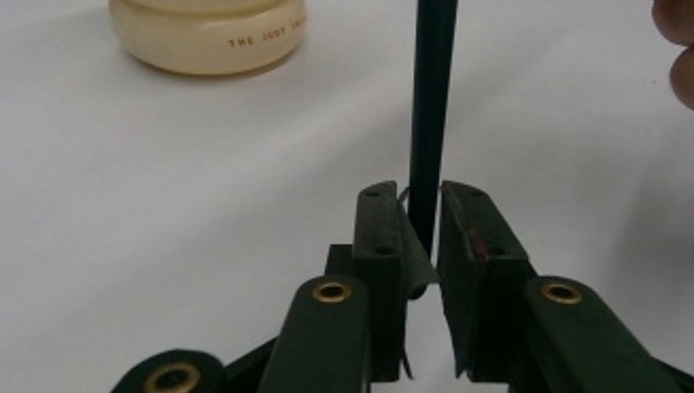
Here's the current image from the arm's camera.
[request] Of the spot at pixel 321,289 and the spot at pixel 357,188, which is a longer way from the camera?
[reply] The spot at pixel 357,188
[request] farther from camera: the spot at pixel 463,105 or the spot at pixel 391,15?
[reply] The spot at pixel 391,15
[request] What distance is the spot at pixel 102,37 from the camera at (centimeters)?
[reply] Approx. 27.3cm
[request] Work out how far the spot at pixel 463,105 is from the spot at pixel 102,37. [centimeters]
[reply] Approx. 20.9cm
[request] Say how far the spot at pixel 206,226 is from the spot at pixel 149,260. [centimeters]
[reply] Approx. 2.2cm
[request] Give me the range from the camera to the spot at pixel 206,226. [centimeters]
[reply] Approx. 16.6cm
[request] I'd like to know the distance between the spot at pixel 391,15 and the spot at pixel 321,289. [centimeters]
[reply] Approx. 28.8cm
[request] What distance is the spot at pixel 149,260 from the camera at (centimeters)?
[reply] Approx. 15.3cm
